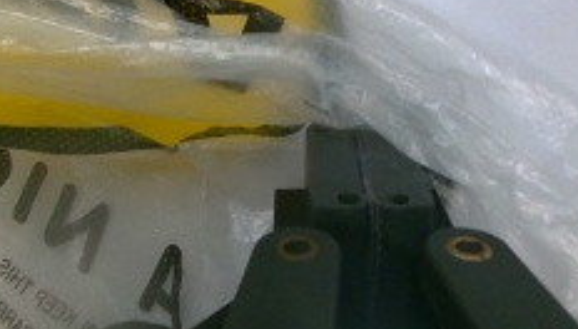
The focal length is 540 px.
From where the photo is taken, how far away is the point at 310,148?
0.096 metres

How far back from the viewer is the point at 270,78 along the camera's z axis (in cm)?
10.9

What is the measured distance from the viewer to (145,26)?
4.22 inches

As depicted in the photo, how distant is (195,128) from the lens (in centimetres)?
10.3

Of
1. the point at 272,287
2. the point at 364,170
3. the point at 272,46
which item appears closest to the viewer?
the point at 272,287

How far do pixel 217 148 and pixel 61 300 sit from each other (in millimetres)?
38

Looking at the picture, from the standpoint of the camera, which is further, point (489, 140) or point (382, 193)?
point (489, 140)

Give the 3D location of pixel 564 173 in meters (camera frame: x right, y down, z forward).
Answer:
(0.050, 0.002, 0.096)

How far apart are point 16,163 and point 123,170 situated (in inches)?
0.70

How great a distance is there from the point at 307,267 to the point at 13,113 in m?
0.057

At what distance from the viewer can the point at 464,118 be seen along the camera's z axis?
0.105 meters

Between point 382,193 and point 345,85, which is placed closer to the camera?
point 382,193

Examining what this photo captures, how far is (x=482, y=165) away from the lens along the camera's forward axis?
0.102 metres

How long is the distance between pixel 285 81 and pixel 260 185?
2.2 centimetres

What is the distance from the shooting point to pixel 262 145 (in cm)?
11.0

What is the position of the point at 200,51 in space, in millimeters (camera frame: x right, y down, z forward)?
(-17, -22, 106)

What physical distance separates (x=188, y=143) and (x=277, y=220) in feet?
0.095

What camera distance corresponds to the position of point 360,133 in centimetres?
10.4

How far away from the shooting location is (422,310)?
77 millimetres

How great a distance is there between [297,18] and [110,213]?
0.054 metres

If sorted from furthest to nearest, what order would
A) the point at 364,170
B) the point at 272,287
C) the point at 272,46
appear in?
the point at 272,46 > the point at 364,170 > the point at 272,287

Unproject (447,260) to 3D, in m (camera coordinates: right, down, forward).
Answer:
(0.020, 0.012, 0.069)

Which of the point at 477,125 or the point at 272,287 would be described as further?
the point at 477,125
